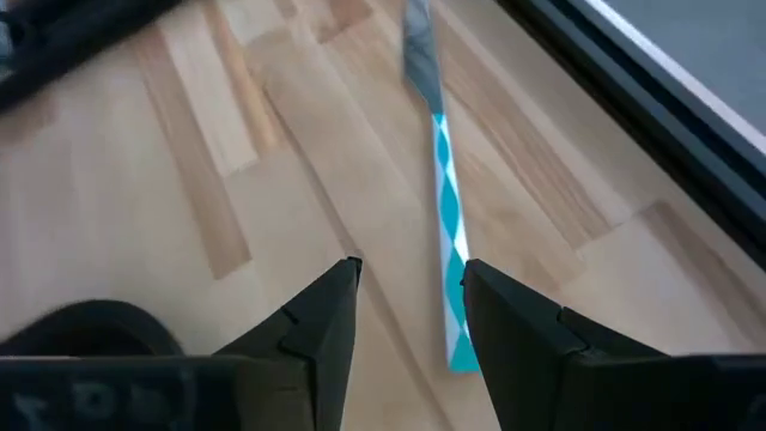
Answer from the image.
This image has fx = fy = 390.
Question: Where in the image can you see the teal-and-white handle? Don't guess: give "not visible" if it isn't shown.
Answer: <445, 228>

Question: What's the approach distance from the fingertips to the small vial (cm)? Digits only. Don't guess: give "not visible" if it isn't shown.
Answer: not visible

